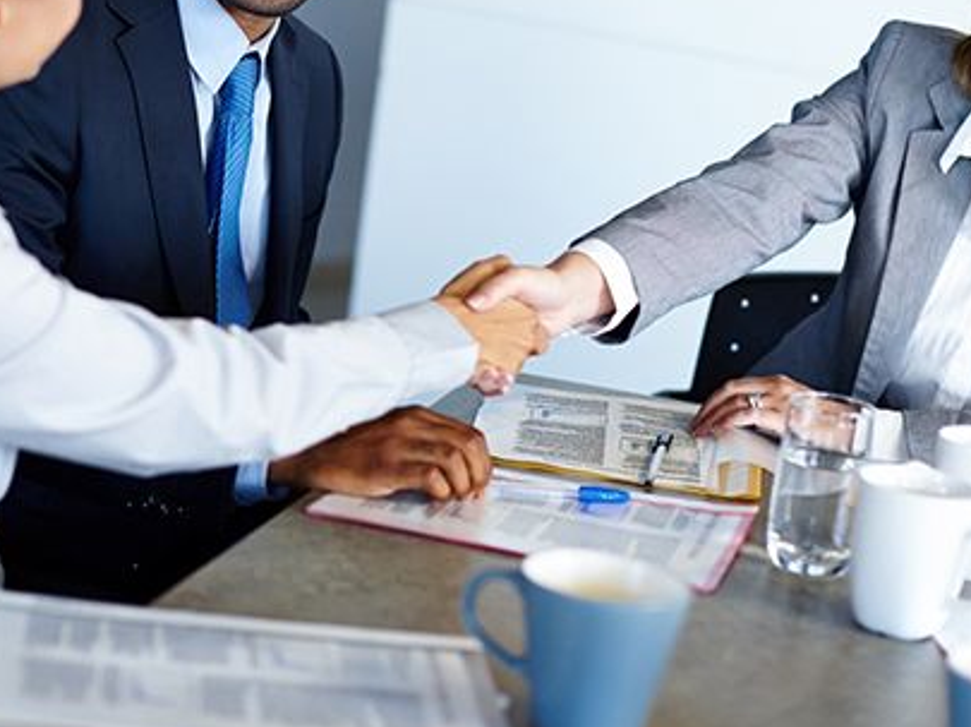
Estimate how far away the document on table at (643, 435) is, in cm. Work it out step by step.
Opposite edges: (474, 416), (774, 462)
Actual size across the view: about 27.2 cm
Size in the image = sqrt((774 - 474)^2 + (462 - 416)^2) = 304 px
Focal length: about 2130 px
Distance = focal length * actual size / size in the image = 2130 * 27.2 / 304 = 190.6 cm
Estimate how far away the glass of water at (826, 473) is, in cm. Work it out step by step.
Opposite edges: (832, 394), (801, 576)
Actual size across the view: about 14.0 cm
Size in the image = sqrt((832 - 801)^2 + (576 - 394)^2) = 185 px
Distance = focal length * actual size / size in the image = 2130 * 14.0 / 185 = 161.2 cm
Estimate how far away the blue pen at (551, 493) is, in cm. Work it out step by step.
Opposite edges: (488, 490), (631, 499)
Actual size across the view: about 11.6 cm
Size in the image = sqrt((631 - 488)^2 + (499 - 490)^2) = 143 px
Distance = focal length * actual size / size in the image = 2130 * 11.6 / 143 = 172.8 cm
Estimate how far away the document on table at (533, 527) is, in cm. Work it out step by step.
Opposite edges: (323, 496), (740, 553)
Actual size across the view: about 32.6 cm
Size in the image = sqrt((740 - 323)^2 + (553 - 496)^2) = 421 px
Distance = focal length * actual size / size in the image = 2130 * 32.6 / 421 = 164.9 cm
